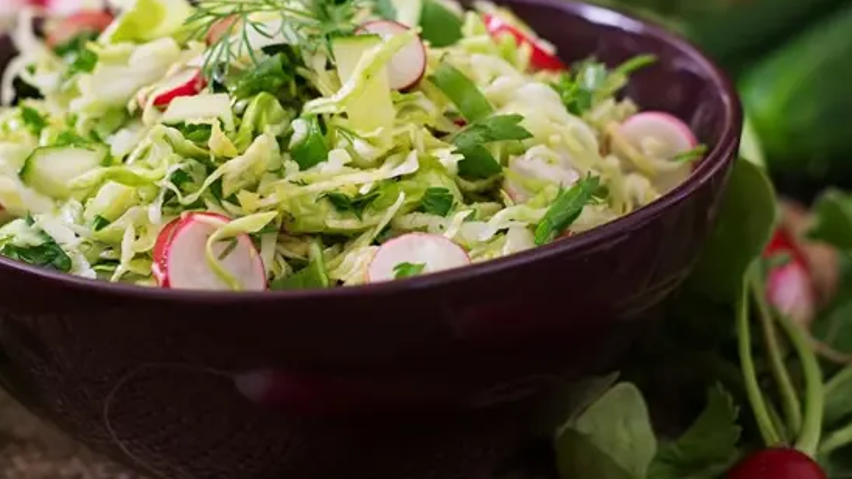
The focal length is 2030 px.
what is distance of the fresh dill sprig at pixel x=275, y=8 to the camera
Report lengths in cm.
Answer: 46.9 cm.
what is distance of the sliced radish at pixel x=196, y=263 to the camera
Report lengths in cm.
Answer: 41.9 cm.
what is distance of the cucumber slice at pixel x=373, y=92 to the camera
Report lengths in cm.
Answer: 44.7 cm.
